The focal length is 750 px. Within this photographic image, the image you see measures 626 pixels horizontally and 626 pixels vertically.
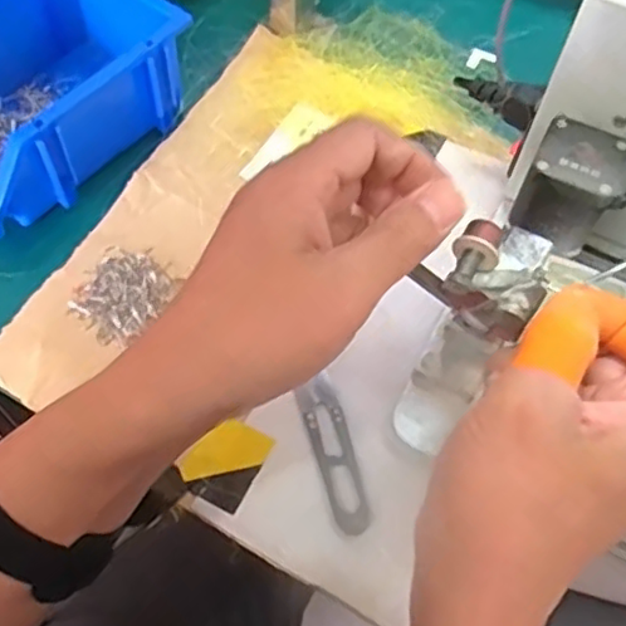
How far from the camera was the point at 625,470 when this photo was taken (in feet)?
0.81

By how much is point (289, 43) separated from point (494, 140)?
16.8 cm

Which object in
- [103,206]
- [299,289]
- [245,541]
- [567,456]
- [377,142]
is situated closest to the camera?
[567,456]

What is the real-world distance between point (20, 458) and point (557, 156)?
282 mm

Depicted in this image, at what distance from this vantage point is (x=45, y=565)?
300 millimetres

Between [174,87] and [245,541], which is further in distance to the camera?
[174,87]

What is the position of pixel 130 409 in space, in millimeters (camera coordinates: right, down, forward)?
(-65, 34, 264)

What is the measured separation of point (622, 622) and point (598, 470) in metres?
0.18

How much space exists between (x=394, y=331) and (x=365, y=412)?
57mm

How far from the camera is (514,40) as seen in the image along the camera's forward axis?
0.55 metres

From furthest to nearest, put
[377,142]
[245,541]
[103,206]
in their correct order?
[103,206]
[245,541]
[377,142]

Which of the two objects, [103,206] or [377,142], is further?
[103,206]

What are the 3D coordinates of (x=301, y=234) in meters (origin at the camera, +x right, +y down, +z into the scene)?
(-0.004, -0.029, 0.274)

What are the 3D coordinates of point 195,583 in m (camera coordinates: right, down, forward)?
(-0.088, 0.202, 0.563)

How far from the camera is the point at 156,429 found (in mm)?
269

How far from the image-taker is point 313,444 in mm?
412

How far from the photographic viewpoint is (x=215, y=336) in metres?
0.27

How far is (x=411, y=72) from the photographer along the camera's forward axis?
537mm

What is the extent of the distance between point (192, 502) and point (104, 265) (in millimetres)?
160

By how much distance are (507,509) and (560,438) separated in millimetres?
28

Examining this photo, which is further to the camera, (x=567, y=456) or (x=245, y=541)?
(x=245, y=541)

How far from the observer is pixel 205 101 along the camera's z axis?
21.16 inches

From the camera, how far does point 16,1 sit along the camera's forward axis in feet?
1.63
